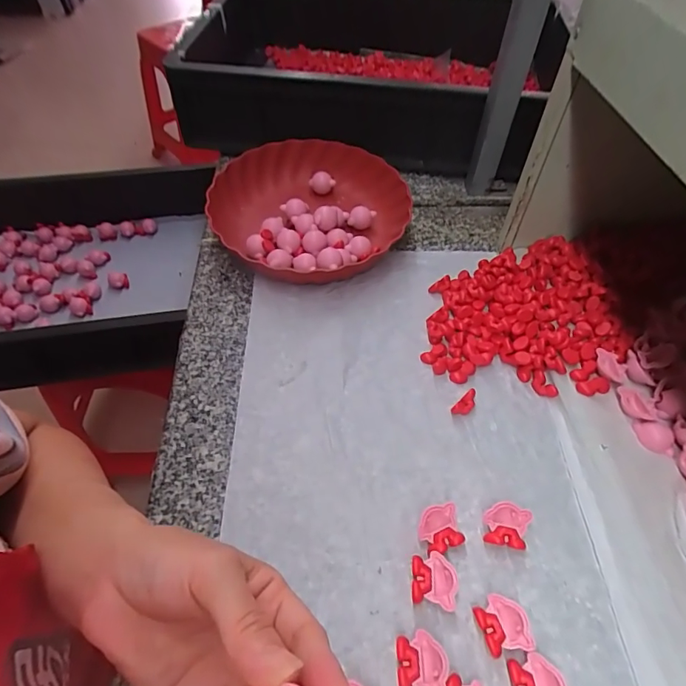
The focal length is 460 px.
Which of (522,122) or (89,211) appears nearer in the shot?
(522,122)

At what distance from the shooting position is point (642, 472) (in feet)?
1.28

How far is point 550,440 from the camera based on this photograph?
1.386ft

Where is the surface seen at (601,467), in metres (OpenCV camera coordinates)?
(0.226, 0.109, 0.400)

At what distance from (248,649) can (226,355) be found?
0.33 meters

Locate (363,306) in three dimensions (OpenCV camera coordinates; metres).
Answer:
(0.023, -0.042, 0.522)

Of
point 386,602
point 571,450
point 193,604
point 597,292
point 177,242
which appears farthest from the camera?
point 177,242

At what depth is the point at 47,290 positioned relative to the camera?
83.3 cm

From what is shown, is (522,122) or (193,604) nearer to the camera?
(193,604)

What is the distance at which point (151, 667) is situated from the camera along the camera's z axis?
0.20 metres

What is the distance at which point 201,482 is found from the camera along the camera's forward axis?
1.281ft

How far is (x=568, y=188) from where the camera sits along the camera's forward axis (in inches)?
19.77

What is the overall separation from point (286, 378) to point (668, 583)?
35.2 cm

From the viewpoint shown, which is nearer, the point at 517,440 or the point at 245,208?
the point at 517,440

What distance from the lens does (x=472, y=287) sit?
0.51 m

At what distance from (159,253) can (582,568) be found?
89.2cm

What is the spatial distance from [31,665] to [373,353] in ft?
1.14

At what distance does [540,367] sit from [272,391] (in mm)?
267

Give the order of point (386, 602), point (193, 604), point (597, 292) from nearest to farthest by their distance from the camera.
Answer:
point (193, 604)
point (386, 602)
point (597, 292)

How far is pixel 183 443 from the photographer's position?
1.352 ft

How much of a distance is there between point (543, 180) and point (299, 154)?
0.32 meters

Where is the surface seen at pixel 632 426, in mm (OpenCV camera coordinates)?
(264, 76, 417)

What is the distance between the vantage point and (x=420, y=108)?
594mm
